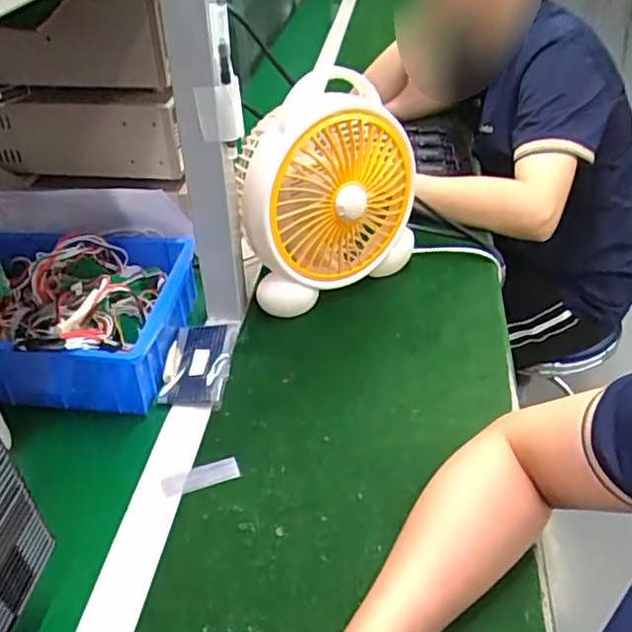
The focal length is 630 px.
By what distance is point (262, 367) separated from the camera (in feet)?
2.194

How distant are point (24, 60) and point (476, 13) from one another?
63.4cm

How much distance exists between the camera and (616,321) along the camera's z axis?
114.8cm

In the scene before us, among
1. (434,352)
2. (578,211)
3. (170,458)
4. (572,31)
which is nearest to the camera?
(170,458)

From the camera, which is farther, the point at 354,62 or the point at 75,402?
the point at 354,62

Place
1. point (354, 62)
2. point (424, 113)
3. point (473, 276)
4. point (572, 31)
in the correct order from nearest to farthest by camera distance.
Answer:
point (473, 276) → point (572, 31) → point (424, 113) → point (354, 62)

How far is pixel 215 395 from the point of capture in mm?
624

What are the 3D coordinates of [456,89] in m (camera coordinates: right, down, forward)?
(0.229, -0.370, 1.035)

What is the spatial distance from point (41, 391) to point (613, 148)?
0.889 m

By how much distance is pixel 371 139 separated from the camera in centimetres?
67.5

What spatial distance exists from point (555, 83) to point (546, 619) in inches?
27.25

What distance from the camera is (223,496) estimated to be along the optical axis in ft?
1.788

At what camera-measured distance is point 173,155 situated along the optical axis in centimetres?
74.1

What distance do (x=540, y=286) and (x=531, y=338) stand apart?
89 mm

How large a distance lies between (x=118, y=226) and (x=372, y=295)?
0.314 m

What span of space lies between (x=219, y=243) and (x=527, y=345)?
0.573 m

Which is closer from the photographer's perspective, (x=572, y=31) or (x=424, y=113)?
(x=572, y=31)

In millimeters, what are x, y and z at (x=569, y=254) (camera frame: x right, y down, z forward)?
(427, -104, 1069)

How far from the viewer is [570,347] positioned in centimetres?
112.4

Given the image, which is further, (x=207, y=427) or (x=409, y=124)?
(x=409, y=124)

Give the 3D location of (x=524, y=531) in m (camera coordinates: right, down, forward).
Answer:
(0.154, 0.159, 0.468)

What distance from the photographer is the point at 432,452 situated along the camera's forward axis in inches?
22.88

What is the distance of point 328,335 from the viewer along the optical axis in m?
0.709
